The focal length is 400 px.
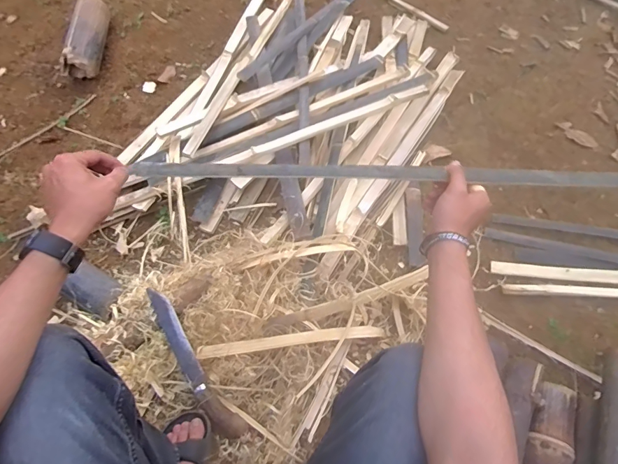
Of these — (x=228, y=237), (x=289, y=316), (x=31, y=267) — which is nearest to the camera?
(x=31, y=267)

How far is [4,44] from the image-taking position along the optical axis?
4.435 feet

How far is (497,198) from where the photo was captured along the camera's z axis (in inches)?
43.22

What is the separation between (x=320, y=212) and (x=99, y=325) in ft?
1.796

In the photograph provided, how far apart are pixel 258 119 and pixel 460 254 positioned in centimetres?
79.9

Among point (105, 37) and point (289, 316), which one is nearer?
point (289, 316)

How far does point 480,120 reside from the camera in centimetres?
121.3

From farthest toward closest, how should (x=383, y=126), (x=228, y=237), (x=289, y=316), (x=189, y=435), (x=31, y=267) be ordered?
(x=383, y=126) → (x=228, y=237) → (x=289, y=316) → (x=189, y=435) → (x=31, y=267)

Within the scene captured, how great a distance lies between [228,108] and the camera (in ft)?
3.617

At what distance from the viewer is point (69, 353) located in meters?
0.430

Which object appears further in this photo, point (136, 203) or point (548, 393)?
point (136, 203)

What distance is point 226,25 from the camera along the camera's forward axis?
4.912 feet

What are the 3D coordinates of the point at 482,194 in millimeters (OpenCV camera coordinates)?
(227, -49, 526)

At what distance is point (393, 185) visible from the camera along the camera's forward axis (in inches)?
42.14

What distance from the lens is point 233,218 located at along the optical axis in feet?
3.453

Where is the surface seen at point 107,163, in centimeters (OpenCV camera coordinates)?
(-25.5, -8.7, 50.7)

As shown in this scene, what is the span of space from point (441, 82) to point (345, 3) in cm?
45.9

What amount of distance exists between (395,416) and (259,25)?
1.331 meters

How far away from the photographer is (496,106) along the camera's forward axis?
1.237m

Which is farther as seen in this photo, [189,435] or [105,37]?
[105,37]

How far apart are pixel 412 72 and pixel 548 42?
0.566 metres

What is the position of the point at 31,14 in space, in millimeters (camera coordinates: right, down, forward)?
(-981, -771, 1419)

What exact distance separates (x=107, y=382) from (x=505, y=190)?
1054 mm
